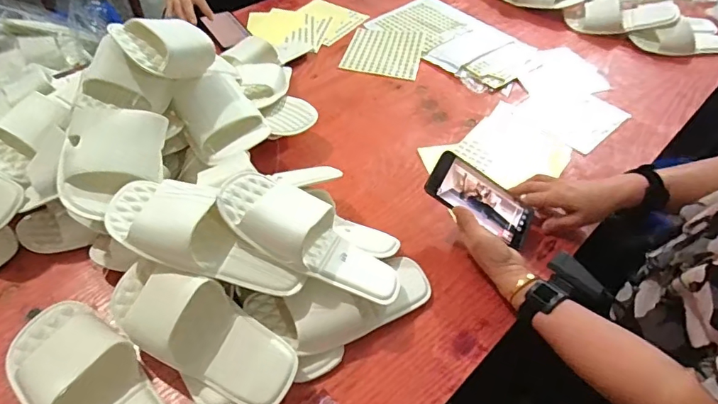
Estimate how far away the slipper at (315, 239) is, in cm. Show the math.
Opposite edges: (220, 189), (400, 284)
Physical span across the view ≈ 23.8 cm
Span in pixels = √((400 - 220)² + (284 - 189)²) = 204 px
Focal length ≈ 470 px
Distance = focal length × physical span / span in pixels = 470 × 23.8 / 204 = 54.8 cm
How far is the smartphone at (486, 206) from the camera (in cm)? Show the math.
Opposite edges: (433, 168), (527, 231)
Physical span across the view ≈ 16.0 cm
Span in pixels = √((527 - 433)² + (231 - 168)²) = 113 px
Distance = focal length × physical span / span in pixels = 470 × 16.0 / 113 = 66.5 cm
